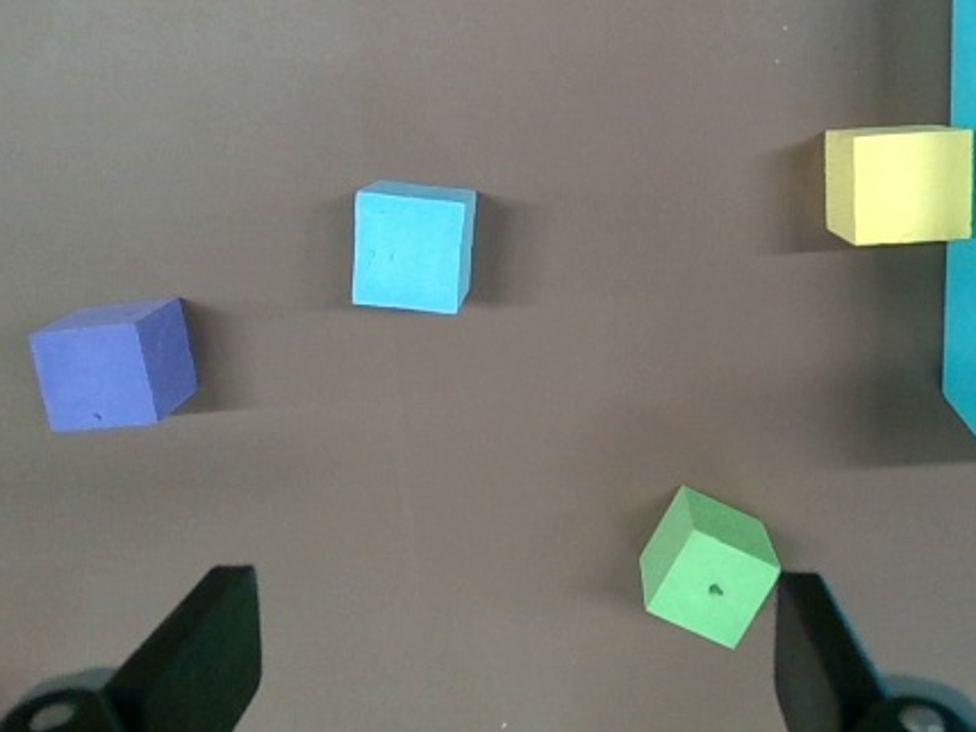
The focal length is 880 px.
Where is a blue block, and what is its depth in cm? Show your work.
Pixel: (114, 364)
Endpoints: (104, 307), (124, 426)
Apparent span = sqrt((124 - 104)^2 + (426 - 307)^2) = 121 px
Actual span ≈ 7.0 cm
Depth = focal length * actual span / apparent span = 880 * 7.0 / 121 = 50.9 cm
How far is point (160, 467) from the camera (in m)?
0.568
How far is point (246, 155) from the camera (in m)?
0.526
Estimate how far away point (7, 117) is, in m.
0.521
